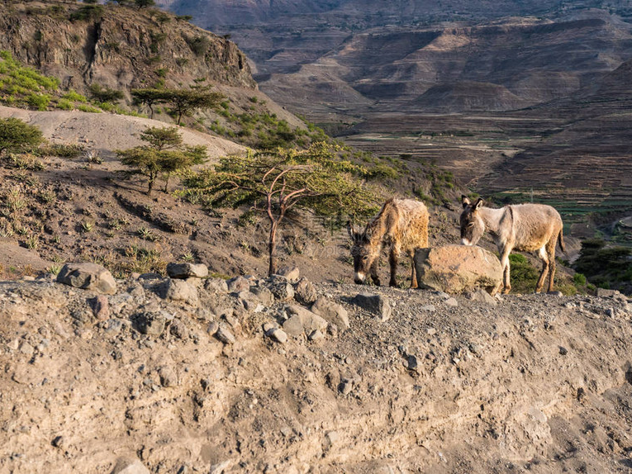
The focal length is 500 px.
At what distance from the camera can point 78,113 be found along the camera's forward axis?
33159mm

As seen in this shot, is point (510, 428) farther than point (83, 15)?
No

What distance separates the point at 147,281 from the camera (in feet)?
24.1

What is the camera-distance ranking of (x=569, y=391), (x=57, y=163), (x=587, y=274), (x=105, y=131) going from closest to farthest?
1. (x=569, y=391)
2. (x=57, y=163)
3. (x=105, y=131)
4. (x=587, y=274)

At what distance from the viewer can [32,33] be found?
53.3m

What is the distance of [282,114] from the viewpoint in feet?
212

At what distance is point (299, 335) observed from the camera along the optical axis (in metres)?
6.92

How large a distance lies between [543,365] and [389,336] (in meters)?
2.73

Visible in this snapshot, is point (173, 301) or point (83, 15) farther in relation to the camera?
point (83, 15)

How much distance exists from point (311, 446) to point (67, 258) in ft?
44.5

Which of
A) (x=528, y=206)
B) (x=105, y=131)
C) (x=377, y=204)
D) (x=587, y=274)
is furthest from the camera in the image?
(x=587, y=274)

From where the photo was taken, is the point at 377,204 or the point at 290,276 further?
the point at 377,204

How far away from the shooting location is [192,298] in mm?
6730

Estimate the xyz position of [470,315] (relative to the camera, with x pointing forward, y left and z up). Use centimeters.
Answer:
(841, -259, -131)

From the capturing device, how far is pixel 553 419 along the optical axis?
7.59 meters

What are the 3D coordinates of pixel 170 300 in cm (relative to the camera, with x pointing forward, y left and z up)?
(669, 193, -85)

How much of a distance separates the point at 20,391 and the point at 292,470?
2.94 meters

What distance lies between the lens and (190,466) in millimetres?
5232

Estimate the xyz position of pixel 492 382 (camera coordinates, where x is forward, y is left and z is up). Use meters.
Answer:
(7.38, -2.60, -2.14)

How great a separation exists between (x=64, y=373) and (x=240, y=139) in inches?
1858

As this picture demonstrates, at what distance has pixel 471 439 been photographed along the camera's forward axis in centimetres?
679

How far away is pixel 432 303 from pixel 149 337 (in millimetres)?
4801

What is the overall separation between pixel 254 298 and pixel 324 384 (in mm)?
1584
